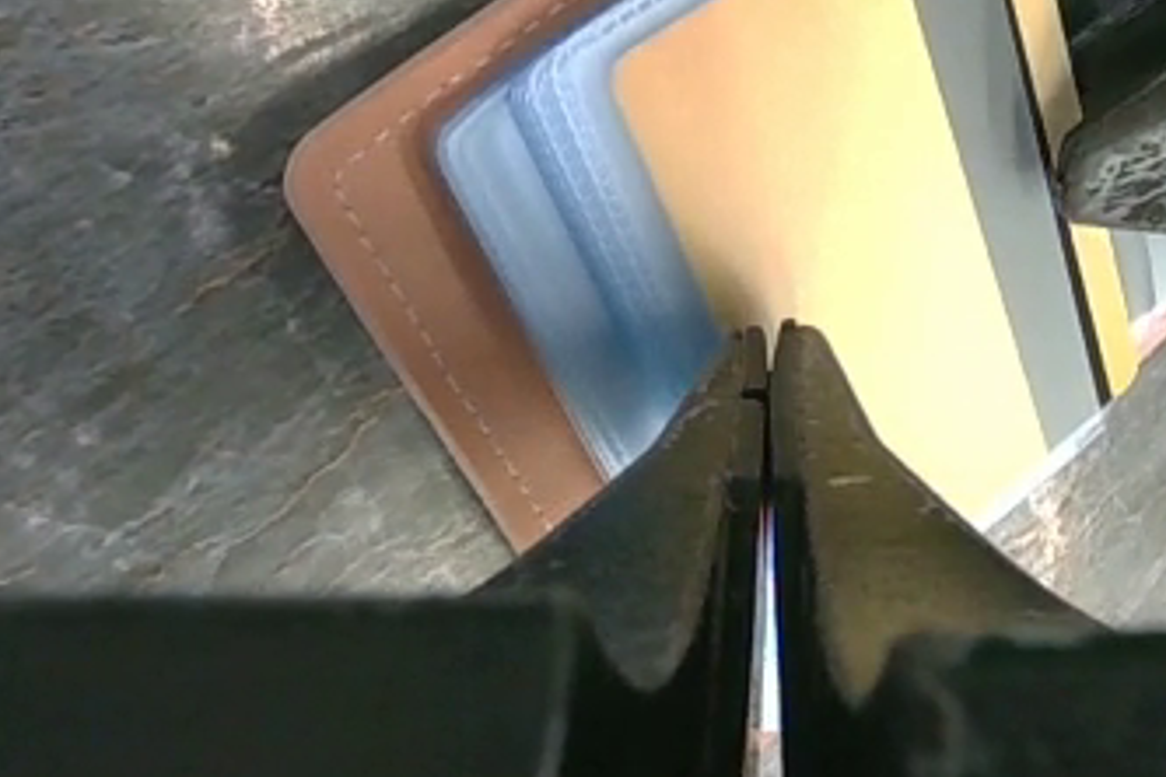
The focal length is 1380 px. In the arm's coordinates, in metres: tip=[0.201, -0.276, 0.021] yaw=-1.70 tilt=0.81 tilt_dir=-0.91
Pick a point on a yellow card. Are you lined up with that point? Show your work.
Yellow card: at (831, 131)
Going straight down, the gripper lands at: (694, 328)
Gap right in the picture ~ 0.010 m
Gap up in the picture ~ 0.024 m
Picture right, in the arm's axes = (cos(yaw), sin(yaw)) = (cos(-1.70), sin(-1.70)) = (-0.129, -0.992)
Picture up, in the arm's axes = (-sin(yaw), cos(yaw)) = (0.992, -0.129)
Move = gap right * picture right + gap up * picture up = 0.010 * (-0.129, -0.992) + 0.024 * (0.992, -0.129) = (0.023, -0.013) m
Goal = tip + move = (0.201, -0.276) + (0.023, -0.013) = (0.224, -0.289) m
Distance to move = sqrt(0.023**2 + (-0.013)**2) = 0.026 m
Lined up (within 0.02 m)? 0.026 >= 0.02, so no
